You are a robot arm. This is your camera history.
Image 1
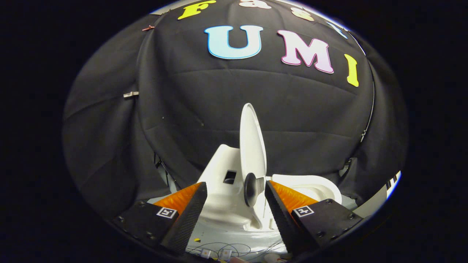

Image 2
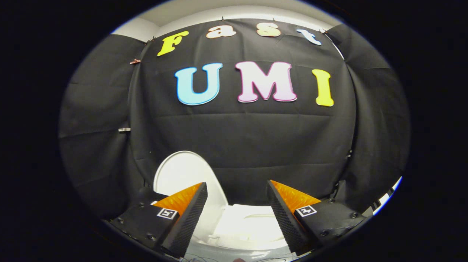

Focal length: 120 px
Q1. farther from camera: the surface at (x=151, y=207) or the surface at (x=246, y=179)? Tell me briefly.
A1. Farther: the surface at (x=246, y=179)

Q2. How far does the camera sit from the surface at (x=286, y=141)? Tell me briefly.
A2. Around 0.714 m.

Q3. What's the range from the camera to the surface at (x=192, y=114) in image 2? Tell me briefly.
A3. I'd say 0.748 m.

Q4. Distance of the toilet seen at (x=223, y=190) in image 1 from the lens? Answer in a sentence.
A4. The camera is 0.320 m from the toilet seen at (x=223, y=190) in image 1.

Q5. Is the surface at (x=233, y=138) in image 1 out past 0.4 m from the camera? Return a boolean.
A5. True

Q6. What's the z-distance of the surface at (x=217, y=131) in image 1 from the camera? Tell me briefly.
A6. Looks like 0.723 m.

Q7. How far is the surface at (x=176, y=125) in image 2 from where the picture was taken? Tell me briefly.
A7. It's about 0.764 m away.

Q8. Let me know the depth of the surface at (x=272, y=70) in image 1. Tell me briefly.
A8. The depth is 0.534 m.

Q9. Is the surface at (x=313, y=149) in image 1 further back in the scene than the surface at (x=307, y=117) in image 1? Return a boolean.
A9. True

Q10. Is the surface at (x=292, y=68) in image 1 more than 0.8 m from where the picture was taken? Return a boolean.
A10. False

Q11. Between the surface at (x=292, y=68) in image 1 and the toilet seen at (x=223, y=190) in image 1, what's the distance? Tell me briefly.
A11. I get 0.739 m.

